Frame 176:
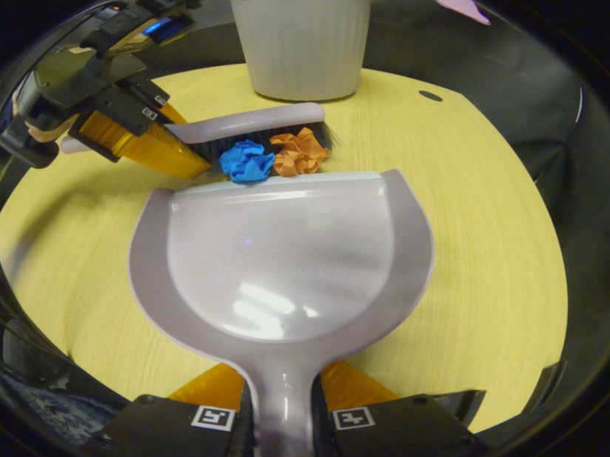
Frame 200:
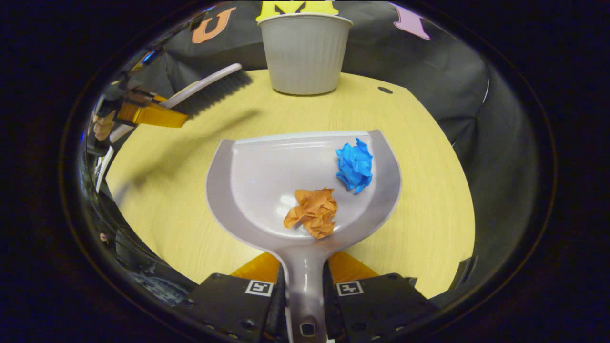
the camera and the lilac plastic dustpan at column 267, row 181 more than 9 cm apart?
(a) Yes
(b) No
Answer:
(a) Yes
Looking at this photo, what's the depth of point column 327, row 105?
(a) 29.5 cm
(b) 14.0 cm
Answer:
(a) 29.5 cm
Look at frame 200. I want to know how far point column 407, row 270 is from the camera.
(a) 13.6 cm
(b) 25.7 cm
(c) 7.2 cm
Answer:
(a) 13.6 cm
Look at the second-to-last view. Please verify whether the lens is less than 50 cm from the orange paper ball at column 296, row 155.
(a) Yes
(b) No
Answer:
(a) Yes
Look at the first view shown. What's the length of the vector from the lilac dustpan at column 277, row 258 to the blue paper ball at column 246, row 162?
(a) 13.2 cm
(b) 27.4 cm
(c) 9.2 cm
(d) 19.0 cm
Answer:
(c) 9.2 cm
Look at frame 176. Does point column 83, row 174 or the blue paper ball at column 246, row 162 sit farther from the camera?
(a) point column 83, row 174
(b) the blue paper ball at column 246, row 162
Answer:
(a) point column 83, row 174
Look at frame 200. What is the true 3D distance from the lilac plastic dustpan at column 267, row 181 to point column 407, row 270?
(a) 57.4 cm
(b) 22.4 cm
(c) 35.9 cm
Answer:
(b) 22.4 cm
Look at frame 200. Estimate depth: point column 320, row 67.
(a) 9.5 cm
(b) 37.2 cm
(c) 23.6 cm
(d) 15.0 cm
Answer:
(c) 23.6 cm
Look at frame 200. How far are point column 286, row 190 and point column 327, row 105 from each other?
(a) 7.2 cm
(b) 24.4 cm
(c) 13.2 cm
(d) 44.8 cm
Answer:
(b) 24.4 cm
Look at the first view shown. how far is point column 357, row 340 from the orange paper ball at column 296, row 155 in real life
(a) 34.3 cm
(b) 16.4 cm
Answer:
(b) 16.4 cm
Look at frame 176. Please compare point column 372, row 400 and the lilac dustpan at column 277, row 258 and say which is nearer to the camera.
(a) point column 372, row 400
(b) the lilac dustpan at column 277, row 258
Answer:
(a) point column 372, row 400
